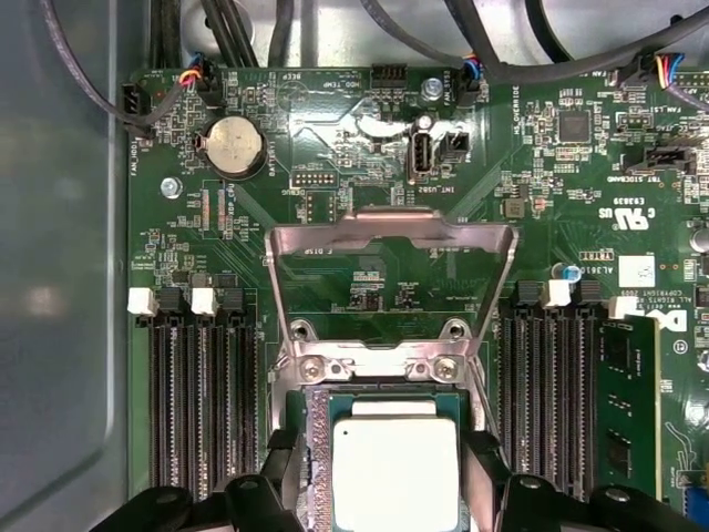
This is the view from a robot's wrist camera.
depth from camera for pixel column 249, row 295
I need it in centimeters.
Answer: Pixel column 249, row 295 is at a depth of 15.8 centimeters.
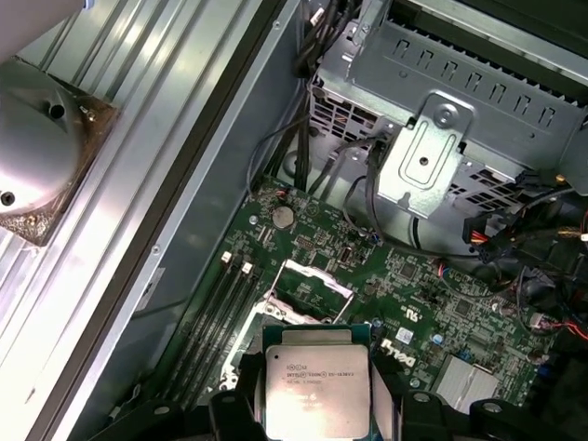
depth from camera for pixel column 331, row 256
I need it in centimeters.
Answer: Pixel column 331, row 256 is at a depth of 33.6 centimeters.
